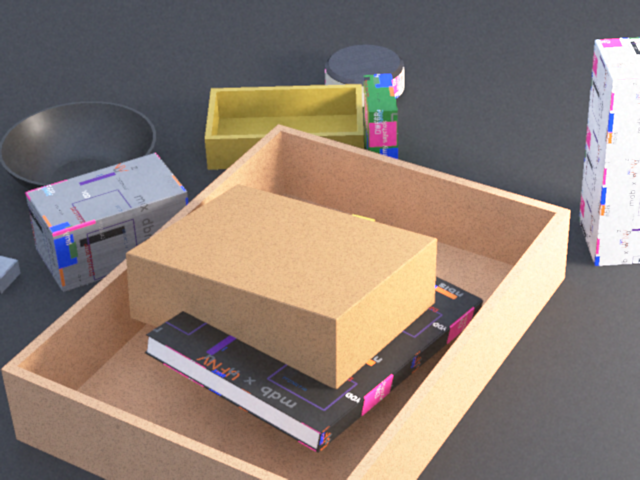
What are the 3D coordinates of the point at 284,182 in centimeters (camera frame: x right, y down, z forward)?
(-3.5, -5.6, 141.2)

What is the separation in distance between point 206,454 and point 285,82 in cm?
65.3

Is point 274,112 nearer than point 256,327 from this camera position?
No

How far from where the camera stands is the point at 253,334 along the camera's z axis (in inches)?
43.95

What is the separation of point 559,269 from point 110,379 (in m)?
0.404

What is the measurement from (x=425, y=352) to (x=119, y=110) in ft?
1.600

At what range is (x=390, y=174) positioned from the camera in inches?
52.47

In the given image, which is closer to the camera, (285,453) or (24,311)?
(285,453)

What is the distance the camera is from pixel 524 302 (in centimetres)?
121.9

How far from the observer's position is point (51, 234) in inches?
50.19

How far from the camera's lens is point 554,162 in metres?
1.451

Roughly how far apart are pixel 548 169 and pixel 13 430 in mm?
592

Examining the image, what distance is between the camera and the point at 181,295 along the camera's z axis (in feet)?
3.750

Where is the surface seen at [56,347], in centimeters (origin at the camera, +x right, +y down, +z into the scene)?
(-21.1, 8.6, 115.6)

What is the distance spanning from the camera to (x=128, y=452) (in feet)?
3.554

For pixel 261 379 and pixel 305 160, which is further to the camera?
pixel 305 160

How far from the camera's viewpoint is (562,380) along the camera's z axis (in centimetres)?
119.3
